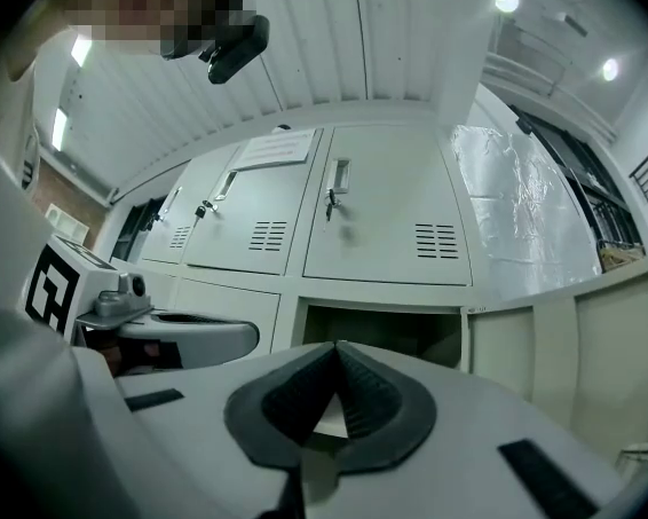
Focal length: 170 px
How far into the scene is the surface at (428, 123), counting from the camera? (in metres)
About 0.340 metres

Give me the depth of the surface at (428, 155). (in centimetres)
About 29.9 centimetres

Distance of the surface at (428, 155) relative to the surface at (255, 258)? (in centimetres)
About 41.0 centimetres

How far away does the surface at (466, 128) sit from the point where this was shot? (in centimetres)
About 37.4 centimetres

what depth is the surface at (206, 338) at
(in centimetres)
About 10.6 centimetres

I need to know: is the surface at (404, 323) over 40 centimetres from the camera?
Yes

